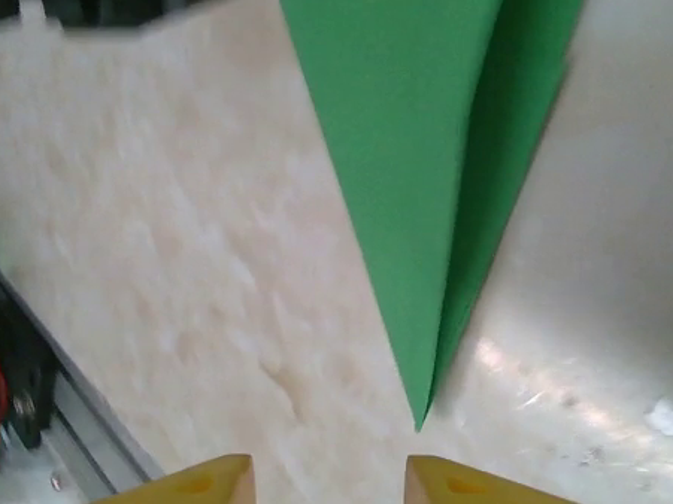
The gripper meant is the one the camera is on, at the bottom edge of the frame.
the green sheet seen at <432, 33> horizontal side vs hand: Right
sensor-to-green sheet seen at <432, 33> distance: 148 millimeters
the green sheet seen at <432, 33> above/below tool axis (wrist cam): Up 60 millimeters
